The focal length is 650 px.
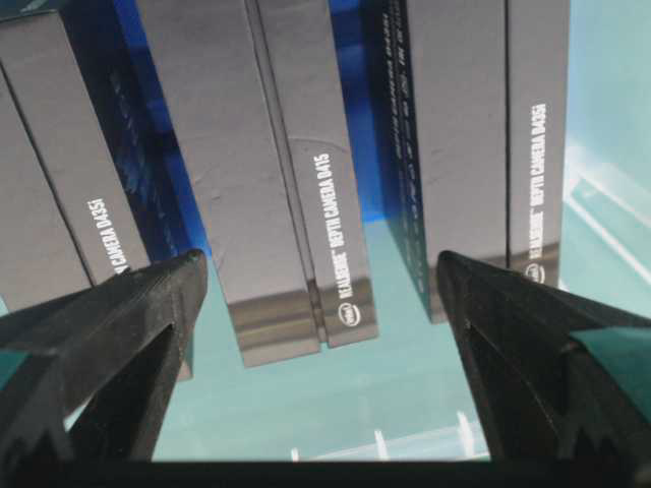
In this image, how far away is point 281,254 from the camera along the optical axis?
23.6 centimetres

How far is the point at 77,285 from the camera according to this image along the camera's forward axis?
232mm

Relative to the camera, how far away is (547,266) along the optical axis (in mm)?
253

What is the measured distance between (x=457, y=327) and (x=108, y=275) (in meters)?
0.14

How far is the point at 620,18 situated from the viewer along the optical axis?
11.56 inches

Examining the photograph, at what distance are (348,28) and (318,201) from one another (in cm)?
10.2

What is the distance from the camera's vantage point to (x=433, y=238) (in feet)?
0.79

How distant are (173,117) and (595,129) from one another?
21.0 cm

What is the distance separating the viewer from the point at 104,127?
0.686 feet

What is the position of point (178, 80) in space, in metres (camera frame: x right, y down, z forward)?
(-0.042, -0.049, 0.199)

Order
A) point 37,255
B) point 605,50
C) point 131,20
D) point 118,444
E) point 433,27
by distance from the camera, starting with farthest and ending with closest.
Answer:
point 605,50 > point 131,20 > point 37,255 > point 433,27 > point 118,444

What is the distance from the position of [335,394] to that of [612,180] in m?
0.17

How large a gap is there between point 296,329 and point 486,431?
5.12 inches

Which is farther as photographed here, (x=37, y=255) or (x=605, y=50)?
(x=605, y=50)

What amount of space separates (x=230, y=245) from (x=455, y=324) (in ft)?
0.35

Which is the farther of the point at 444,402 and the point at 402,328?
the point at 402,328

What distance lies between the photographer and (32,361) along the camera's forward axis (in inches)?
3.67

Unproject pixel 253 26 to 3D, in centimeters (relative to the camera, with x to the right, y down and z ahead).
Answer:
(-1.9, -6.4, 19.4)

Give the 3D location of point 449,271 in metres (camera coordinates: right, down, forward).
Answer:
(0.031, 0.008, 0.151)

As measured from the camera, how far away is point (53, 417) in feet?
0.30

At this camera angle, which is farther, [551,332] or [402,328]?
[402,328]

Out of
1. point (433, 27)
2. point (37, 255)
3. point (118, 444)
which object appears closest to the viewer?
point (118, 444)

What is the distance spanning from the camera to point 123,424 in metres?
0.13
